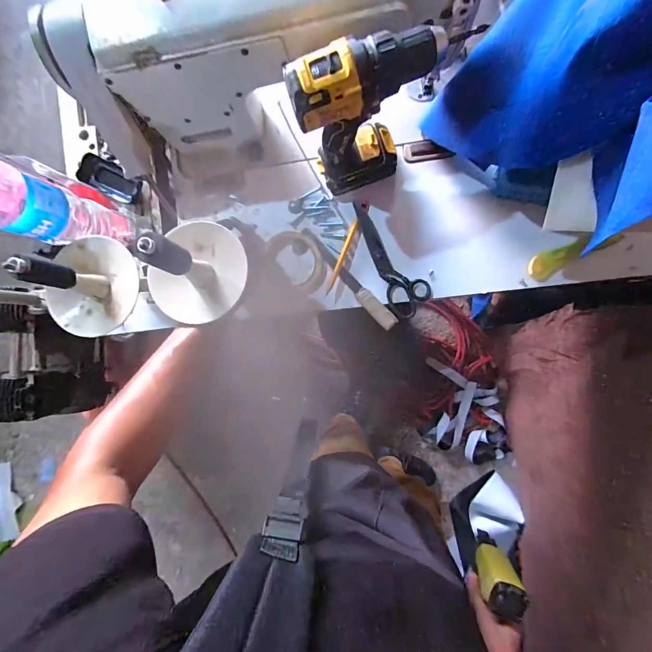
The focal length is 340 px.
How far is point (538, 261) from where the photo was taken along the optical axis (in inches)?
19.57

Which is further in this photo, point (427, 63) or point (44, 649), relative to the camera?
point (427, 63)

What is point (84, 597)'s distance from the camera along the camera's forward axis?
15.5cm

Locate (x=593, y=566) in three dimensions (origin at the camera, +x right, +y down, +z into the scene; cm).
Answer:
(62.6, 56.2, 80.3)

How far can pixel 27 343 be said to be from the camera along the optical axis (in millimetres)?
792

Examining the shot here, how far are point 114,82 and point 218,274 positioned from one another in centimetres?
24.6

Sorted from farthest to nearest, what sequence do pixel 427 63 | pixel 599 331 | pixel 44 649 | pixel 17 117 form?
pixel 17 117 > pixel 599 331 > pixel 427 63 > pixel 44 649

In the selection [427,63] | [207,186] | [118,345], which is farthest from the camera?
[118,345]

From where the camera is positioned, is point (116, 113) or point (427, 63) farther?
point (116, 113)

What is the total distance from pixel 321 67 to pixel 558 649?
61.20 inches

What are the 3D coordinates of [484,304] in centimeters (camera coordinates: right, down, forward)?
(53.2, -7.3, 115.6)

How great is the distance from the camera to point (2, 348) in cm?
71.9

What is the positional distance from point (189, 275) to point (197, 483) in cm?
113.9

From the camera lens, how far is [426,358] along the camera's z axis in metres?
1.225

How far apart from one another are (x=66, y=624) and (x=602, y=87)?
578 millimetres

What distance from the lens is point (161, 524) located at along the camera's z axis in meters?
1.285

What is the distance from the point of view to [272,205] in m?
0.555

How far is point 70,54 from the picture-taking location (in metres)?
0.380

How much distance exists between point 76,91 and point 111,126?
1.76 inches

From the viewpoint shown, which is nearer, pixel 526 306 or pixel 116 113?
pixel 116 113

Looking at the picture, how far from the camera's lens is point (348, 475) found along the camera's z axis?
15.94 inches

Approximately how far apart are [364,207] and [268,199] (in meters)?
0.155

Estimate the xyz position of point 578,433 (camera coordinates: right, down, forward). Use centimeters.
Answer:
(58.4, 24.9, 79.5)
